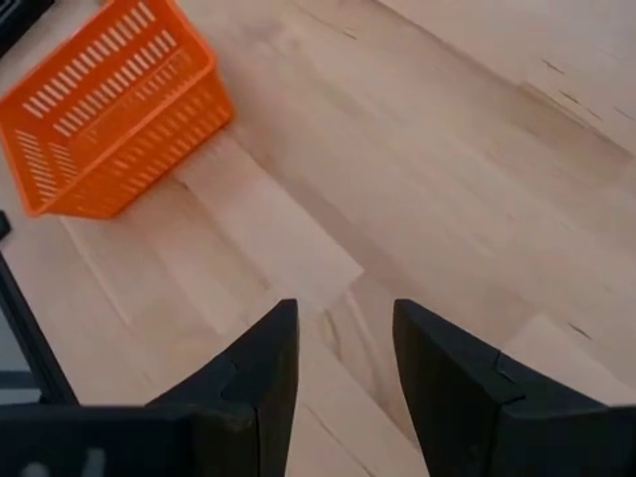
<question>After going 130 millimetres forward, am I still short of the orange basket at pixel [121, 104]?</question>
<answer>yep</answer>
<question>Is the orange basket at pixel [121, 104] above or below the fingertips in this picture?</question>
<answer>above</answer>
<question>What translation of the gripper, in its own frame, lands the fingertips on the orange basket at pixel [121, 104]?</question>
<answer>16.3 centimetres to the left / 3.8 centimetres up / 26.3 centimetres forward</answer>
